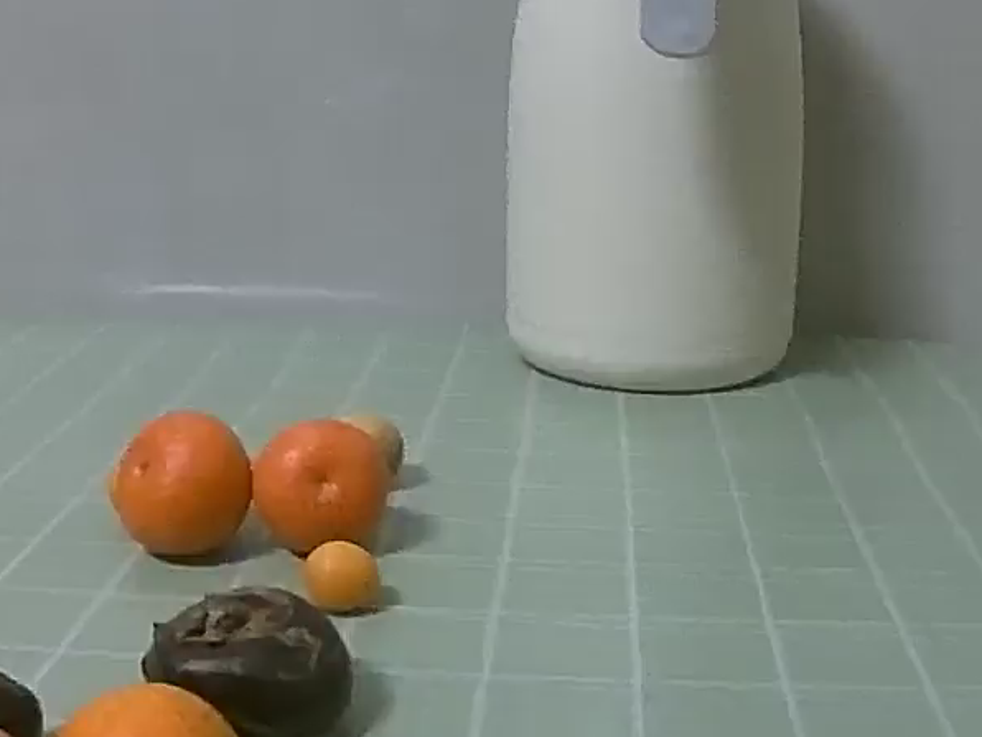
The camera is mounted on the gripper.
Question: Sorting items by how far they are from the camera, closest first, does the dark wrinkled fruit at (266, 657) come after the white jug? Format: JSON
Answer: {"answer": "no"}

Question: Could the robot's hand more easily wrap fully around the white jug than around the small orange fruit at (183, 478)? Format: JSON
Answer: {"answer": "no"}

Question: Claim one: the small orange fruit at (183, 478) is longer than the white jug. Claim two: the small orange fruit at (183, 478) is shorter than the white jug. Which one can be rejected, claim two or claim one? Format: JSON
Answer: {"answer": "claim one"}

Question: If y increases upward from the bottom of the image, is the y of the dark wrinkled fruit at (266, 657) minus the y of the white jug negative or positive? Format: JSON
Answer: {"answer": "negative"}

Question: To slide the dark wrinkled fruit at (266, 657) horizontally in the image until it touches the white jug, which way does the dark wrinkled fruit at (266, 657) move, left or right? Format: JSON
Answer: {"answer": "right"}

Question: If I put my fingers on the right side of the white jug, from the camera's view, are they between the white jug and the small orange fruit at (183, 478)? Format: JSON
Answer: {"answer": "no"}

